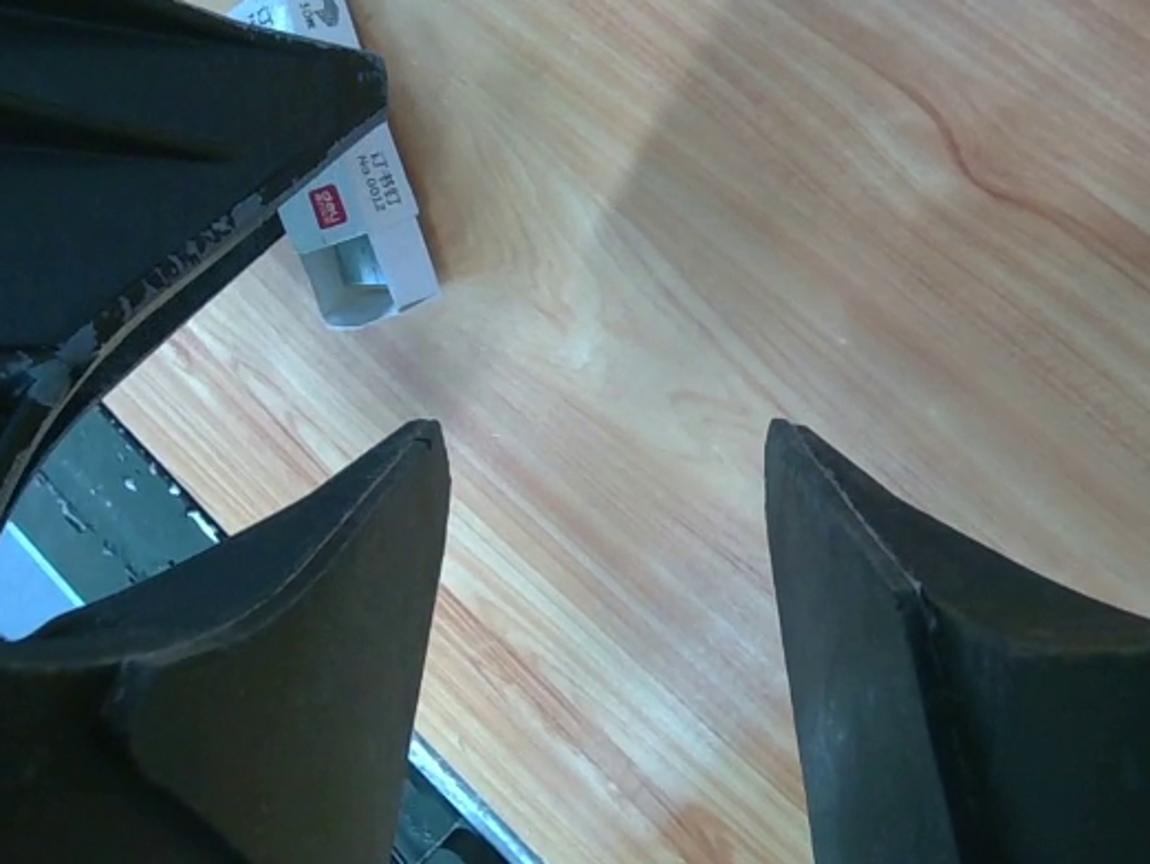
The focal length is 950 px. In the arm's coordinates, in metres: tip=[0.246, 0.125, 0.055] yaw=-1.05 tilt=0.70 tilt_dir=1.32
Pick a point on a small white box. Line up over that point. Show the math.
Small white box: pixel (351, 214)
Going straight down, the gripper lands at: (698, 340)
Error right in the image ≈ -0.073 m
Error up in the image ≈ 0.019 m
Image right, in the arm's axes = (cos(yaw), sin(yaw)) = (cos(-1.05), sin(-1.05)) = (0.498, -0.867)
Image up, in the arm's axes = (-sin(yaw), cos(yaw)) = (0.867, 0.498)
Move = error right × image right + error up × image up = -0.073 × (0.498, -0.867) + 0.019 × (0.867, 0.498) = (-0.020, 0.073) m
Target = tip + move = (0.246, 0.125) + (-0.020, 0.073) = (0.226, 0.198) m
Length of the move = √((-0.020)² + 0.073²) = 0.076 m
Lined up already (within 0.02 m)? 0.076 ≥ 0.02, so no
